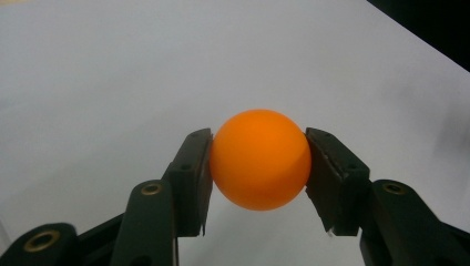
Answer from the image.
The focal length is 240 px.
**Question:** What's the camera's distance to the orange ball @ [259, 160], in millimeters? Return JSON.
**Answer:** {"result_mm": 75}

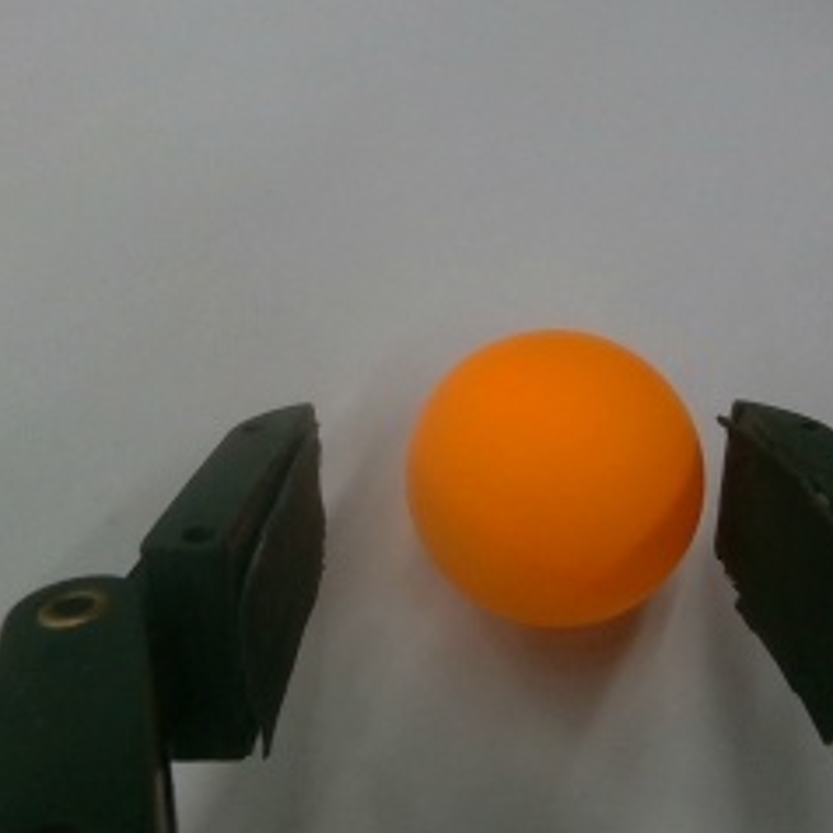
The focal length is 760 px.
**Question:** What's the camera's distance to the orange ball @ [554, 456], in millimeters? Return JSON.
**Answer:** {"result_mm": 88}

